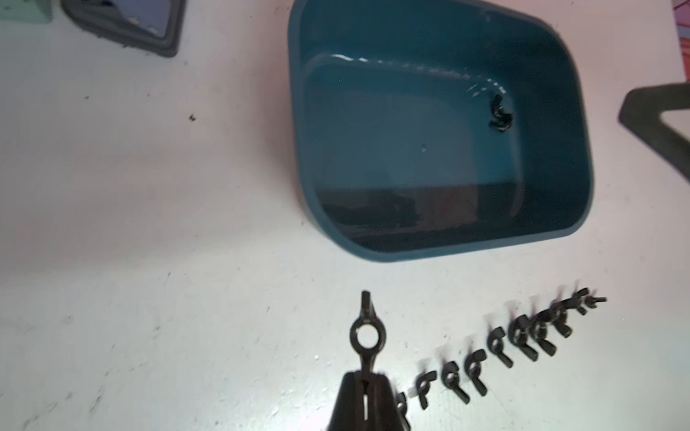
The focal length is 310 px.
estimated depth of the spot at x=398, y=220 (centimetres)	24.3
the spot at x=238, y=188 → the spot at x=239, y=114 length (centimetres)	4.8
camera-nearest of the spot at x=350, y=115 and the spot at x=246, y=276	spot at x=246, y=276
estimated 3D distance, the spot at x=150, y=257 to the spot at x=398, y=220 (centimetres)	16.8
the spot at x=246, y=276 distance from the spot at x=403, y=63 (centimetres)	19.9
